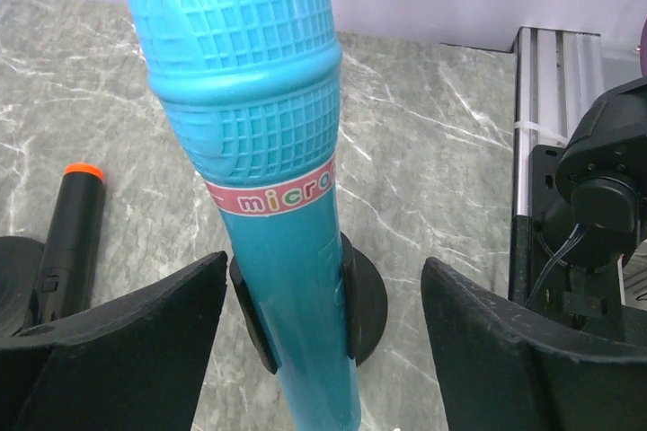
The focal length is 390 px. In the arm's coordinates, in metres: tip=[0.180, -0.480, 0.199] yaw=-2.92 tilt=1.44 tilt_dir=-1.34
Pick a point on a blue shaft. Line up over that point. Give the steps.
Blue shaft: at (274, 179)
Where the gripper would land: (322, 263)
Offset right in the image ≈ -0.007 m
Offset up in the image ≈ -0.008 m (as if seen from straight overhead; perspective puts the point's pixel above the landing spot)
Image right, in the arm's axes = (cos(yaw), sin(yaw)) = (cos(-2.92), sin(-2.92)) = (-0.976, -0.220)
Image up, in the arm's axes = (-sin(yaw), cos(yaw)) = (0.220, -0.976)
Move = offset right × image right + offset up × image up = -0.007 × (-0.976, -0.220) + (-0.008) × (0.220, -0.976) = (0.005, 0.009) m
New position = tip + move = (0.180, -0.480) + (0.005, 0.009) = (0.185, -0.471) m
Distance to move = √(0.005² + 0.009²) = 0.010 m
Lined up before the move (within 0.02 m)? 0.010 < 0.02, so yes
